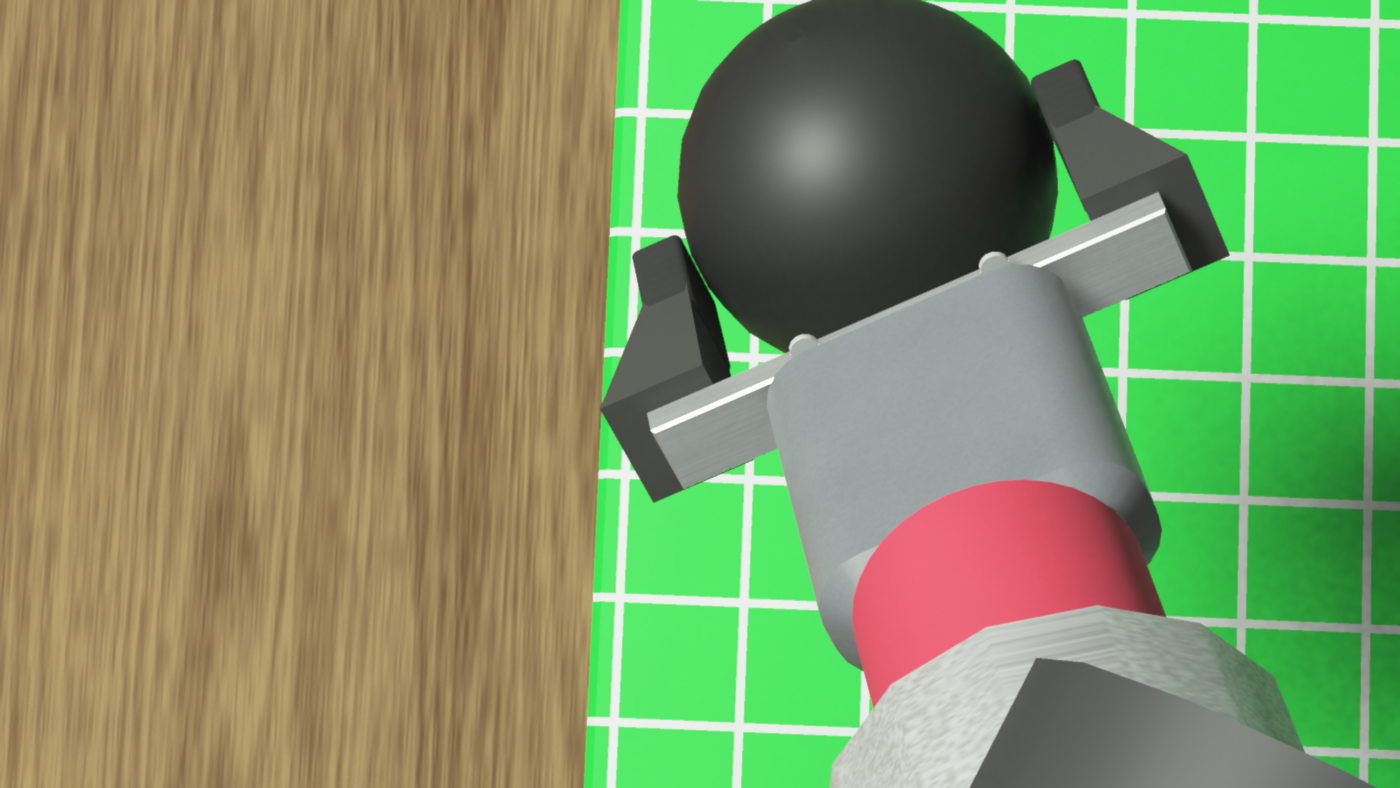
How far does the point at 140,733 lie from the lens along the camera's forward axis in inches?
62.61

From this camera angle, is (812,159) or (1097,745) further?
(812,159)

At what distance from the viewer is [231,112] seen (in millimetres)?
1632

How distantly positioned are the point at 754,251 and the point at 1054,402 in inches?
3.26

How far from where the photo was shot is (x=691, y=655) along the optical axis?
2.792 feet

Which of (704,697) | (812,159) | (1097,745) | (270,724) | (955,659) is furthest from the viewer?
(270,724)

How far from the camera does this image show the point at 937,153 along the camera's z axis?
2.053 ft

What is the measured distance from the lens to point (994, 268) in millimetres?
606

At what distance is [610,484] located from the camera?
85.7cm

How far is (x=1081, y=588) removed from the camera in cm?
52.7

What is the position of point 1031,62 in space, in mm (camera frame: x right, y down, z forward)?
(78, -78, 872)

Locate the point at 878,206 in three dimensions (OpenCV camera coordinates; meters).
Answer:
(0.030, -0.032, 0.625)

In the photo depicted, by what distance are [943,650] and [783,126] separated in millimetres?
134

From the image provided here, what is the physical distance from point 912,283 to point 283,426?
100.4cm

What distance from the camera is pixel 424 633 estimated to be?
1.597 meters

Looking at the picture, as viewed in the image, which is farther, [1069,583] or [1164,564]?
[1164,564]

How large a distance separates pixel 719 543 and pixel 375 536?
0.763 meters
